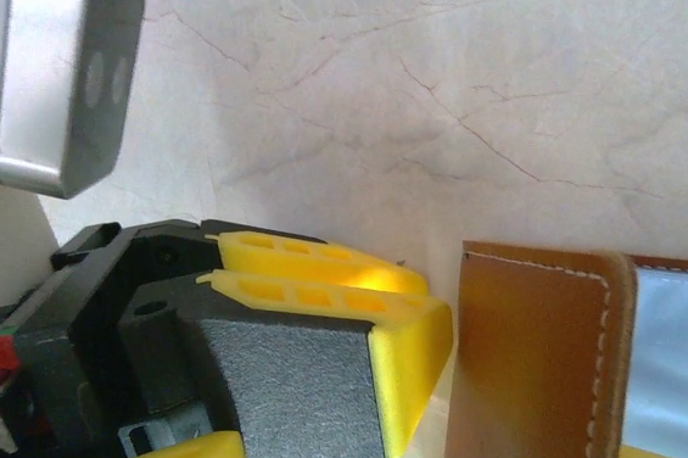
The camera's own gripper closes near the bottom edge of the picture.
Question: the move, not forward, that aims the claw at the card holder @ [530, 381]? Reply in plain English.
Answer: To point right at the card holder @ [530, 381], I need to shift 22 mm right and 24 mm up.

